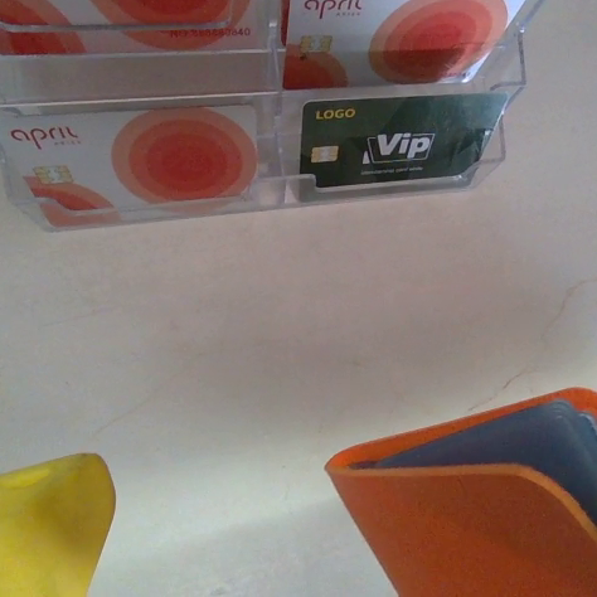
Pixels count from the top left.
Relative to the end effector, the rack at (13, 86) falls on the left.
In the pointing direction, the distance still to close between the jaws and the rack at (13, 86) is 14.9 centimeters.
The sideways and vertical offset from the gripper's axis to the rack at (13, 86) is 14.2 centimeters to the left and 6.2 centimeters up.
